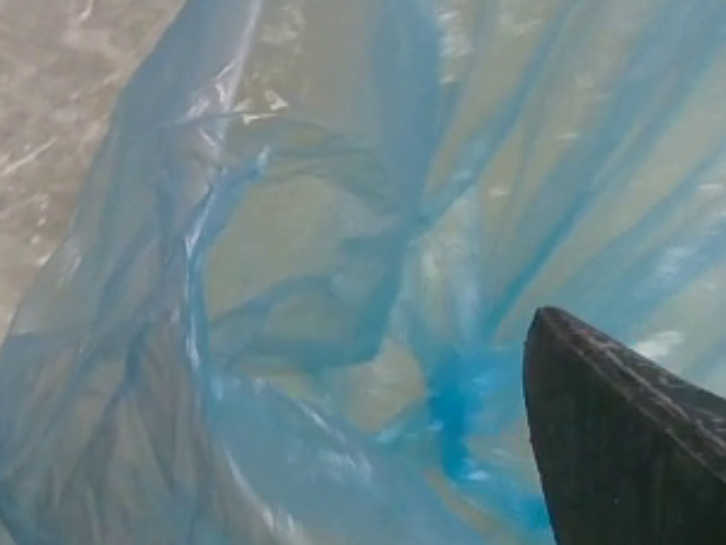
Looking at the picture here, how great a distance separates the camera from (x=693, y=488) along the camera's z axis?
91mm

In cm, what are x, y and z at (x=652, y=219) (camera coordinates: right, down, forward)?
(9.0, -1.7, 30.4)

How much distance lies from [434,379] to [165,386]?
0.582ft

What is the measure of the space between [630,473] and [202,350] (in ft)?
0.265

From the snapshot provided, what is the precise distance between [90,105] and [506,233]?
21.7 cm

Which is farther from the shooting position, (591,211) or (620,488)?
(591,211)

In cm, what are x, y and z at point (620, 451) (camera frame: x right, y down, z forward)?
(2.8, 2.0, 10.9)

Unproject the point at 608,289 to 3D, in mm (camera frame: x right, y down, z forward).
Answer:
(79, 5, 315)

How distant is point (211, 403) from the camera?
0.534 ft

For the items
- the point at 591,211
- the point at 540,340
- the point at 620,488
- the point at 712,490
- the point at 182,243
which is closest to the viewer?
the point at 712,490

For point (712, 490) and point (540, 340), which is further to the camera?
point (540, 340)

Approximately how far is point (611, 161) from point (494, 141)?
3.8 cm

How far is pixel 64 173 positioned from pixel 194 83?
264mm

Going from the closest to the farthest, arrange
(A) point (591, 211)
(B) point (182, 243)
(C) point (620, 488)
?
(C) point (620, 488) → (B) point (182, 243) → (A) point (591, 211)

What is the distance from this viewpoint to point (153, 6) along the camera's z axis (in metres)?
0.450

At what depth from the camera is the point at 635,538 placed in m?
0.106

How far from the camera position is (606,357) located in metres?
0.121

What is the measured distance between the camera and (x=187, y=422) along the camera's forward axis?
0.165 m

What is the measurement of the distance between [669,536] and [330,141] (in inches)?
6.15

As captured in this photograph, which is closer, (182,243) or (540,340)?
(540,340)

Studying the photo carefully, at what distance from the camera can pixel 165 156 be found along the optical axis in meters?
0.176

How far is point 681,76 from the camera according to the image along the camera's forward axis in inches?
11.12

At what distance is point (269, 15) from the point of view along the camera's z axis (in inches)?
7.30
